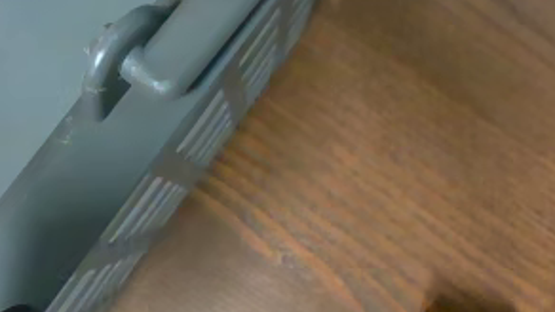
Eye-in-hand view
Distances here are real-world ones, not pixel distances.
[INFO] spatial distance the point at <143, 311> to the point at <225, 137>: 11 cm
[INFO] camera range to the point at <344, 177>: 37 cm
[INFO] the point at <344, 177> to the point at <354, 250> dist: 4 cm
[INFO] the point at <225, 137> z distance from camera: 35 cm
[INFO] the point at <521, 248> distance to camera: 36 cm
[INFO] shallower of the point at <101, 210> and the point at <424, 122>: the point at <101, 210>
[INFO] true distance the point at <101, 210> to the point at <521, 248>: 29 cm
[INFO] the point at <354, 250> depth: 37 cm
